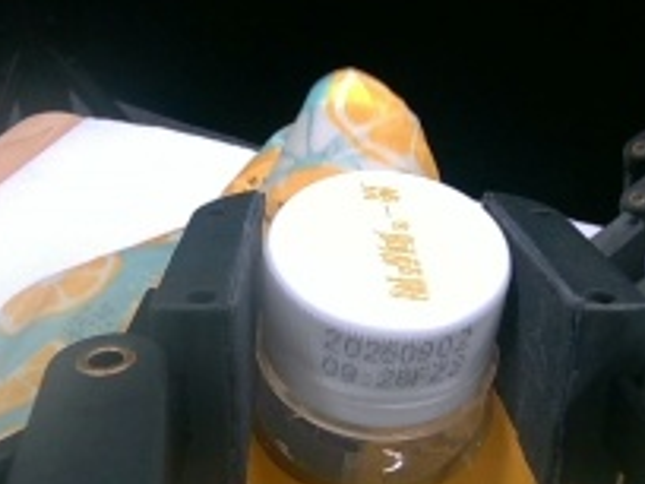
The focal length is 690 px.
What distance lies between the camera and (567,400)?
0.255ft

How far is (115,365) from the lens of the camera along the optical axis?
7.5 cm

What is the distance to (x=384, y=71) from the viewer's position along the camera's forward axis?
1.050m

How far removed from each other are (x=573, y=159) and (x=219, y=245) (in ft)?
3.165

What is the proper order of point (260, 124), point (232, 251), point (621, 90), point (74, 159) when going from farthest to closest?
point (260, 124) > point (621, 90) > point (74, 159) > point (232, 251)

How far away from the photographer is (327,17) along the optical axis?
1.049 m

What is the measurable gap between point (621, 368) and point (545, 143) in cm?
96.1

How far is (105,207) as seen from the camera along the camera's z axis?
1.378 ft

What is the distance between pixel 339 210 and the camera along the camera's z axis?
0.101 m

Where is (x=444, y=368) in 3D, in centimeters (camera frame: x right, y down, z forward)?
(1.5, 1.6, 8.6)

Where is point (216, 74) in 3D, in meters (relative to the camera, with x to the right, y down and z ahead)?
(-0.186, -0.294, 1.220)

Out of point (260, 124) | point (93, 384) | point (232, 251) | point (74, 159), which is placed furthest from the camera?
point (260, 124)

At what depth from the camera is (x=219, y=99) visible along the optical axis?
1251 millimetres

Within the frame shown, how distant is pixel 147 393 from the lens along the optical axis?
68 millimetres

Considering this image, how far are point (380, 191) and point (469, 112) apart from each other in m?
0.947

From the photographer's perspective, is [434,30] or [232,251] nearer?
[232,251]

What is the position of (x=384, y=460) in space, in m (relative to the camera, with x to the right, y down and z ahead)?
(0.008, 0.030, 0.092)

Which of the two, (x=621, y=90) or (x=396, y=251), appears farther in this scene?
(x=621, y=90)

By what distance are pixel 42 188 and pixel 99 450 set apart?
0.408 meters

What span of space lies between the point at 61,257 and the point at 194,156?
0.123 metres

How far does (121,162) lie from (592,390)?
1.384 ft

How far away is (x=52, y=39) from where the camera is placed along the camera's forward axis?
137.9 centimetres

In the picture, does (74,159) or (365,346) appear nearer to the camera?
(365,346)
